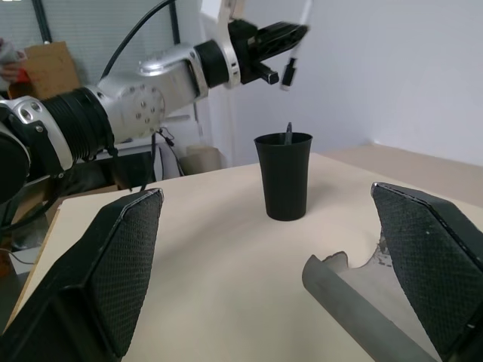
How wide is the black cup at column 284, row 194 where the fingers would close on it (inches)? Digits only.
2.5
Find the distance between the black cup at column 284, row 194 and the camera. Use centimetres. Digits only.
41.3
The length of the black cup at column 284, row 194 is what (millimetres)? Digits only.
132
